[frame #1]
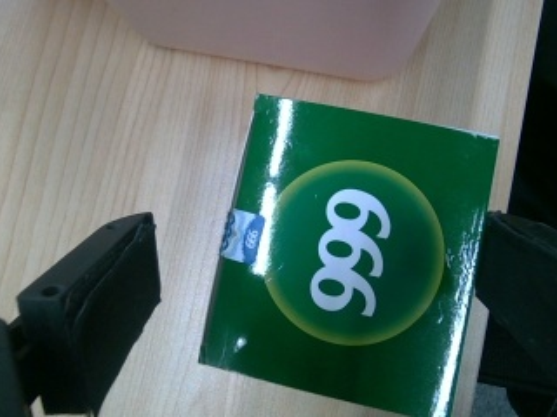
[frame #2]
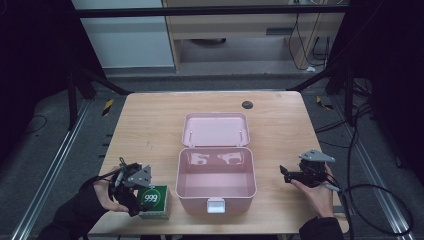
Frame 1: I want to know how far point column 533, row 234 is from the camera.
7.9 centimetres.
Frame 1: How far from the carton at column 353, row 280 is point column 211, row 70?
14.3 centimetres.
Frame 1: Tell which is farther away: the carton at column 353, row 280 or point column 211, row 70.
Point column 211, row 70.
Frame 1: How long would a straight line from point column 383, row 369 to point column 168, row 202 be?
13.4 centimetres.
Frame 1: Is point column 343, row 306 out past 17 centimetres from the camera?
No.
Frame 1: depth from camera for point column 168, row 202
19.7 centimetres.
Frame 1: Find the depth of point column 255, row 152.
11.7 centimetres.
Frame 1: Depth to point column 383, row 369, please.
10.8 centimetres.
